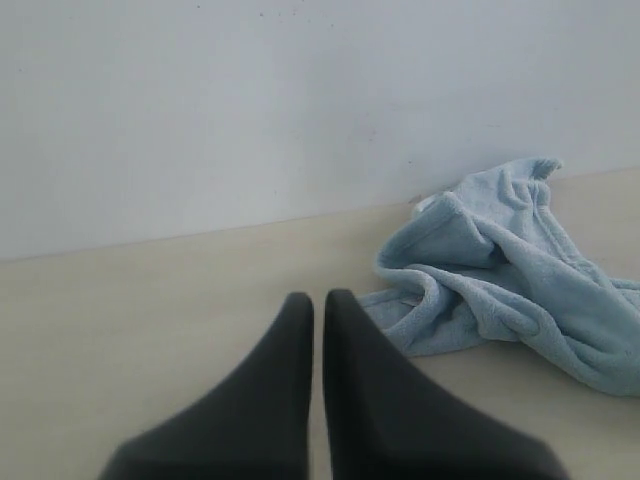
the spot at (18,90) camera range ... 58.3 cm
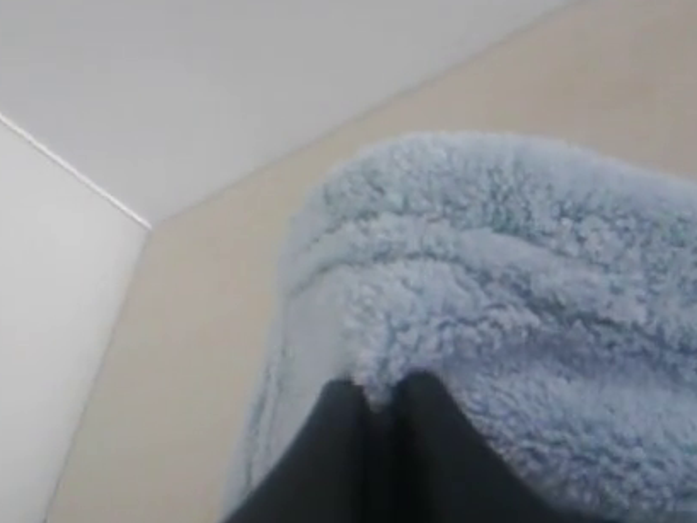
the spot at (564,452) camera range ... 11.5 cm
